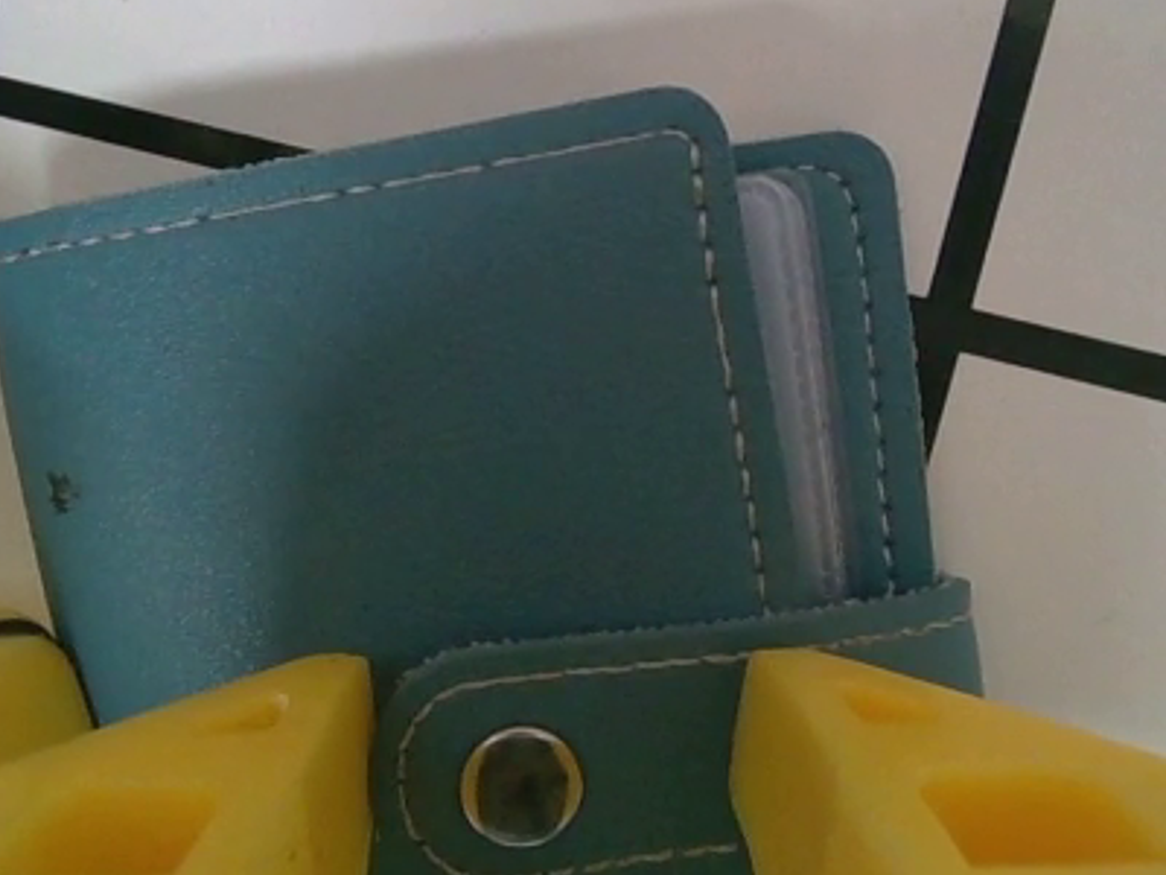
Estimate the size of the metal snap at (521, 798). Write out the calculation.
True span ≈ 1.0 cm
Opposite edges: (521, 727), (521, 847)
Apparent span = 847 − 727 = 120 px
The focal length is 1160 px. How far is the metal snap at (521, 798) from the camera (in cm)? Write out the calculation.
Depth = focal length × true span ÷ apparent span = 1160 × 1.0 ÷ 120 = 9.7 cm
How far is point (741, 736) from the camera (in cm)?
9.2
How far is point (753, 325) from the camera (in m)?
0.090
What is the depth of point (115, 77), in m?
0.115
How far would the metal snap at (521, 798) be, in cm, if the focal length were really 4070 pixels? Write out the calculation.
Depth = focal length × true span ÷ apparent span = 4070 × 1.0 ÷ 120 = 33.9 cm
